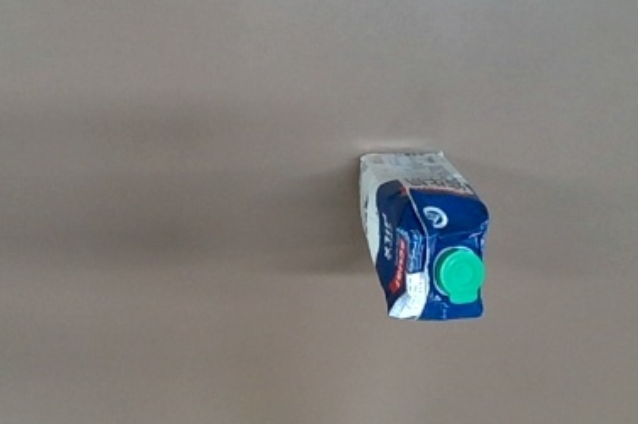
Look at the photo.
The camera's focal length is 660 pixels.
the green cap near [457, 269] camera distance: 41.7 cm
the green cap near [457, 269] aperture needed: 3.1 cm
